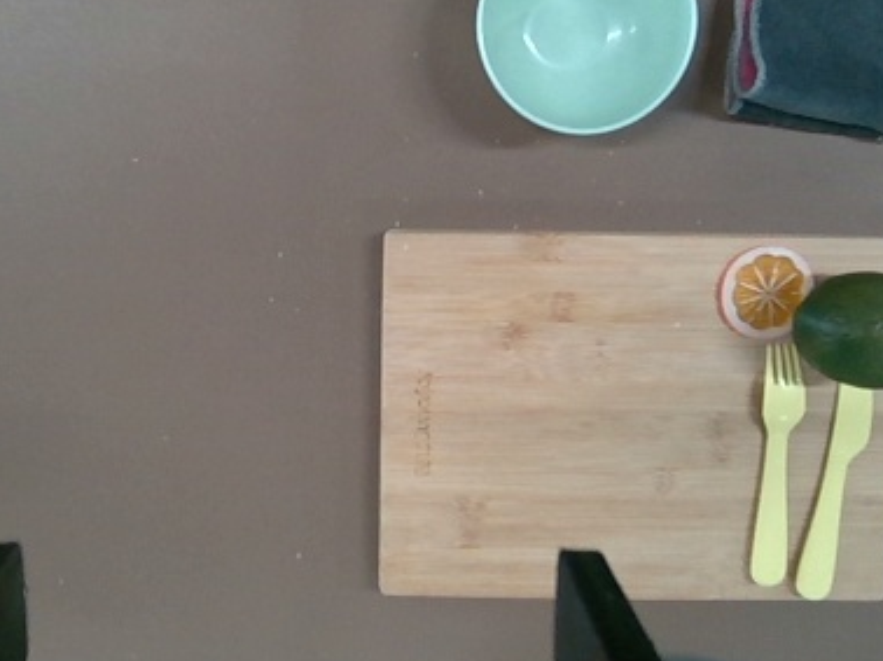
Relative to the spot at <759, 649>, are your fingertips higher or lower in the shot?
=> higher
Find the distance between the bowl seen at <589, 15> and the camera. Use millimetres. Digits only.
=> 524
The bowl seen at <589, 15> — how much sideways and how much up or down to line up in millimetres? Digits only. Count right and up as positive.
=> (149, 149)
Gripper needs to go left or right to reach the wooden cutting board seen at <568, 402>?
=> right
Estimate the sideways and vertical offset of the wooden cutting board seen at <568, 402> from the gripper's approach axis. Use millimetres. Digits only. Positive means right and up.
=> (145, -86)
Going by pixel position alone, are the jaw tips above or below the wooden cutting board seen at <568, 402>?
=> below
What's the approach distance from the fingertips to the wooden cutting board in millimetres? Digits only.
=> 389
